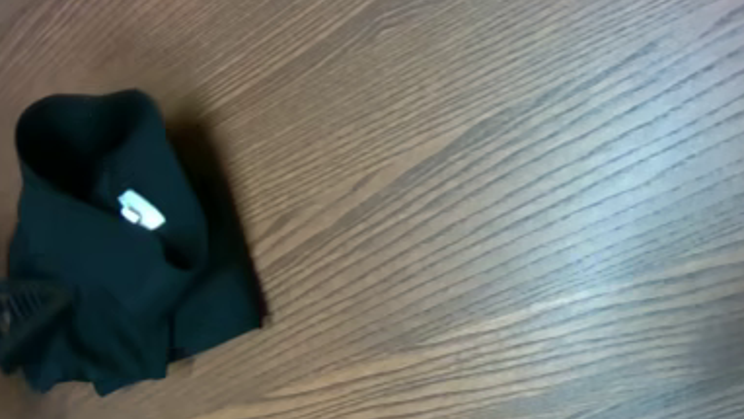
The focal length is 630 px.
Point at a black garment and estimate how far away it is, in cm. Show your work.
Pixel: (166, 291)
Opposite edges: (135, 92), (135, 380)
Apparent size = 380 − 92 = 288 px
Physical size ≈ 22.0 cm
Distance = focal length × physical size ÷ apparent size = 630 × 22.0 ÷ 288 = 48.1 cm
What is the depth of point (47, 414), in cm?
58.1
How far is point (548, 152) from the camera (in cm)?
38.5
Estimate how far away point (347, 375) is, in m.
0.456
